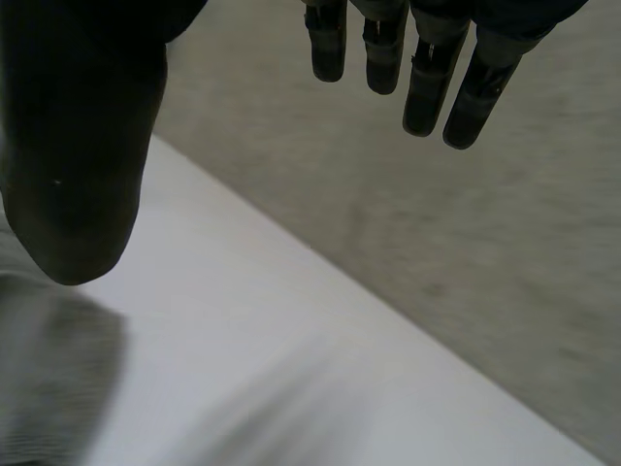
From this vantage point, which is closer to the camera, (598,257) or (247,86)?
(598,257)

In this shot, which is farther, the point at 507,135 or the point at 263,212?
the point at 263,212

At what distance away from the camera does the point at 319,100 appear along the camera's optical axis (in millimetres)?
693

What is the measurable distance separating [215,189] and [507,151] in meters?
0.51

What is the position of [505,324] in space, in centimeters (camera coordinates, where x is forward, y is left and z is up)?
(60.0, -31.2, -15.0)

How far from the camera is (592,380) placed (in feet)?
1.82

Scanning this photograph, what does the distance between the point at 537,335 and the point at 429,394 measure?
20.8 cm

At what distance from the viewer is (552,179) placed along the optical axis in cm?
53.4

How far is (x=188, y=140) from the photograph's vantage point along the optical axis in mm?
873

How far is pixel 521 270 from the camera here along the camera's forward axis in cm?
57.4

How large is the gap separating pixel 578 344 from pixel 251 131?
669mm

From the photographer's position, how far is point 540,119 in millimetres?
528

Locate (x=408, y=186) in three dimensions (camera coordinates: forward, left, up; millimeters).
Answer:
(638, -168, 72)

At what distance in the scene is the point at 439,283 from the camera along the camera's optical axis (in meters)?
0.64

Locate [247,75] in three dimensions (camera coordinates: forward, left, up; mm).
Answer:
(763, 118, 309)

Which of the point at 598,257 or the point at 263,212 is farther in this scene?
the point at 263,212

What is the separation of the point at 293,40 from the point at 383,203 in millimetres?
344

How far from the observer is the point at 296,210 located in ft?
2.47

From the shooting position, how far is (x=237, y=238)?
63.7 cm

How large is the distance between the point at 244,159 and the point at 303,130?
154mm

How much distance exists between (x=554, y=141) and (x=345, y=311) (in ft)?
1.26
